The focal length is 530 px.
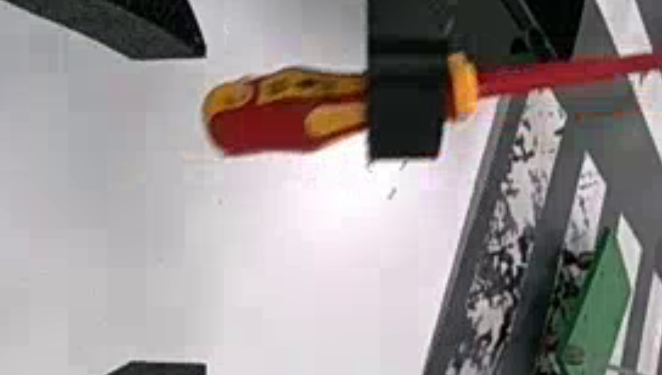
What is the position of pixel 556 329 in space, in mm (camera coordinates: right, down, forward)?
(1153, 731, 2562)

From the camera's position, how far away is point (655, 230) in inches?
149.40

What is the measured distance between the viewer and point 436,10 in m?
0.15

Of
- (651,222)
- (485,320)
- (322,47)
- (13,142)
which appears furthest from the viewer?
(651,222)

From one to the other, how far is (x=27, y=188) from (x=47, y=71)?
0.236 feet

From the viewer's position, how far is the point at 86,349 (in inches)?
14.08

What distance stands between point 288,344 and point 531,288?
216.8 cm

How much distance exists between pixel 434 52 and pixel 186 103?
0.952 feet

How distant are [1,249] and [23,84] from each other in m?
0.10

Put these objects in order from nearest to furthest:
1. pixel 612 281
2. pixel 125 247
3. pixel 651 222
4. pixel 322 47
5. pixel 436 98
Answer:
pixel 436 98
pixel 125 247
pixel 322 47
pixel 612 281
pixel 651 222

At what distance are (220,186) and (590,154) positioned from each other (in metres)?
2.88

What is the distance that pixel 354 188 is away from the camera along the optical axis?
1.712 ft

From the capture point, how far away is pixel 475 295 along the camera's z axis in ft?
6.67

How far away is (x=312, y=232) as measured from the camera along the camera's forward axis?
0.49 m

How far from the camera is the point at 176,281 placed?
0.40m

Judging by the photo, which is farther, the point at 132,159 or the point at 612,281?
the point at 612,281

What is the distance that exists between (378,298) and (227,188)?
20.8 centimetres

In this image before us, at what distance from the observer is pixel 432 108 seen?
0.16 m

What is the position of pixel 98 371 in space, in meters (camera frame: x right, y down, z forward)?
(-0.151, 0.121, 0.363)

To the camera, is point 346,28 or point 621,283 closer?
point 346,28

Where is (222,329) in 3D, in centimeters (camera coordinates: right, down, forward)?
(-8.3, 11.2, 42.3)

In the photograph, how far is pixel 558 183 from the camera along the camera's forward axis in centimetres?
255.4

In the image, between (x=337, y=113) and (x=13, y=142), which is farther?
(x=13, y=142)
